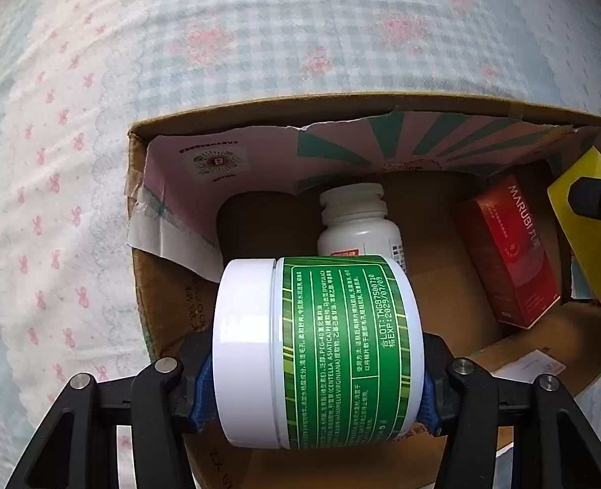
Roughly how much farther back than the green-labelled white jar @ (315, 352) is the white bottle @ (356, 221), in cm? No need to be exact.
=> 8 cm farther.
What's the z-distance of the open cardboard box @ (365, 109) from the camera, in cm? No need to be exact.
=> The camera is 11 cm from the open cardboard box @ (365, 109).
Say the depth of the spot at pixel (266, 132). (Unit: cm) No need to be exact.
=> Maybe 12 cm.
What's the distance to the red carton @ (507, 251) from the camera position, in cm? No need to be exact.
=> Its depth is about 17 cm.
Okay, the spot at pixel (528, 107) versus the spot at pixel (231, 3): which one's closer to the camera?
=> the spot at pixel (528, 107)
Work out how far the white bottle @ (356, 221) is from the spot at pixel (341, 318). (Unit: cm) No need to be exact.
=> 9 cm or so.
